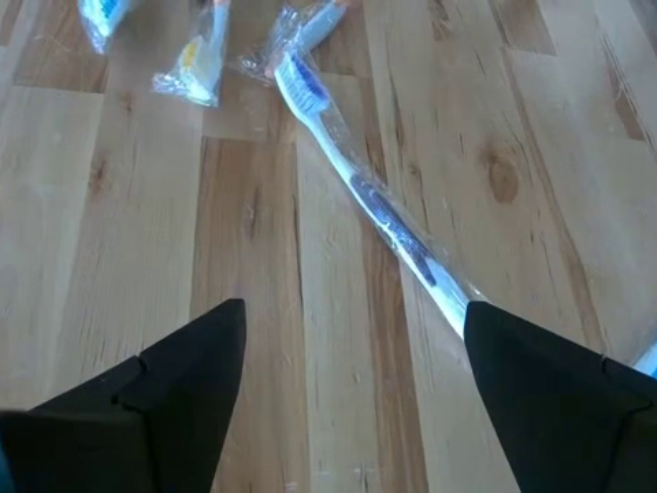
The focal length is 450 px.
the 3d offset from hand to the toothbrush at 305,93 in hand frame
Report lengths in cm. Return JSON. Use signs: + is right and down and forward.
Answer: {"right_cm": -1.8, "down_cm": -5.4, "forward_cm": 11.7}
